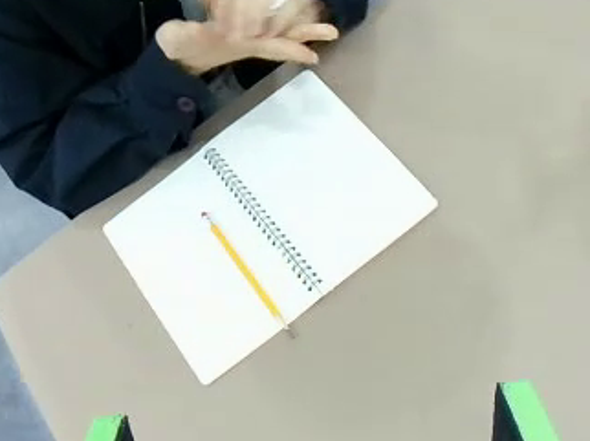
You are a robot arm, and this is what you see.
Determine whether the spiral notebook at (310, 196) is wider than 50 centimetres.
No.

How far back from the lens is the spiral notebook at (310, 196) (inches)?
25.6 inches from the camera.

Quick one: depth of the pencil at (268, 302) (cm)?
That's 62.1 centimetres.

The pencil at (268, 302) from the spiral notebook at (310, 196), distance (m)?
Somewhere around 0.113 metres.

